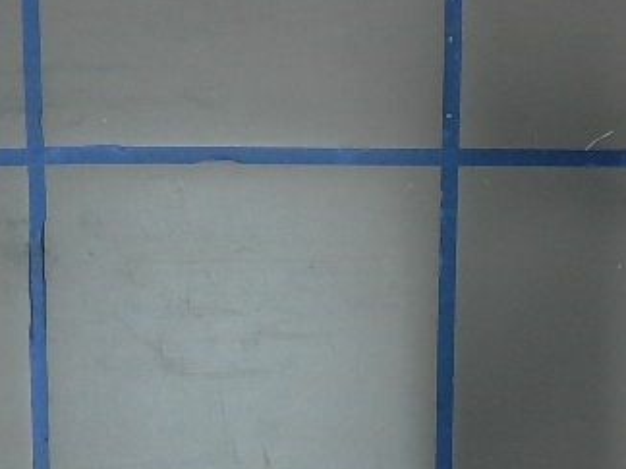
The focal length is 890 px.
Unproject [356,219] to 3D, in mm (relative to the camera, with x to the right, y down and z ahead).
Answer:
(25, -9, 521)

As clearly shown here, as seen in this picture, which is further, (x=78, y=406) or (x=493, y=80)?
(x=78, y=406)

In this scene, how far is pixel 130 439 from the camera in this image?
54.4cm

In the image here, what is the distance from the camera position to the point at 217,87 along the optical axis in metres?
0.518

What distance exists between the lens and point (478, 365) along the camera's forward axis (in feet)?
1.722

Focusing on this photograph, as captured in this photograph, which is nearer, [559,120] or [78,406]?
[559,120]

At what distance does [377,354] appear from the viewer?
1.733 feet

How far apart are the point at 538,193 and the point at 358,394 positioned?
0.158m

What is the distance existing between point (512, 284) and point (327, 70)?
0.541ft

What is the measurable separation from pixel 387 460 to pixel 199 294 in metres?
0.149

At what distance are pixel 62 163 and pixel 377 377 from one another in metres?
0.224

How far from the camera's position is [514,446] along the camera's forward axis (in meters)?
0.528

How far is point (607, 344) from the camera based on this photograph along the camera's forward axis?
51.9cm

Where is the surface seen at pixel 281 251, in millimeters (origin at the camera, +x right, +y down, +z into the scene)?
(-19, 10, 526)

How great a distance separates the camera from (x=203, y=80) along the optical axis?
51.8 centimetres

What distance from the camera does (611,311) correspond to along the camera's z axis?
516 millimetres

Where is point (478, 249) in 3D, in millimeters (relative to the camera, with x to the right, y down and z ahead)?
(96, 9, 518)

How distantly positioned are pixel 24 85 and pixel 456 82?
9.88 inches

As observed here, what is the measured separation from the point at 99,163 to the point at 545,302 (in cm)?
27.3

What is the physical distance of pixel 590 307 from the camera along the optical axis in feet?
1.697
